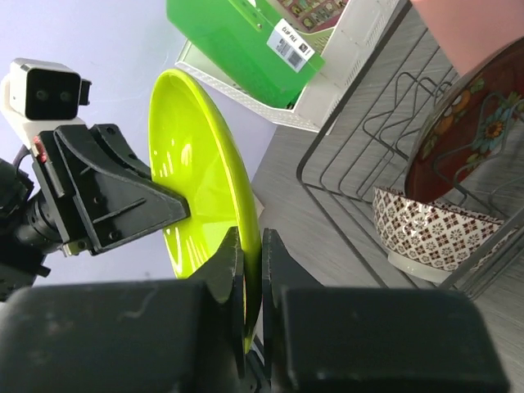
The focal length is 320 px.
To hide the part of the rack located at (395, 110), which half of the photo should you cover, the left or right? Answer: Right
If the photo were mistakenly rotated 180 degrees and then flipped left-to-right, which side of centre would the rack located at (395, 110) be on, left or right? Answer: Right
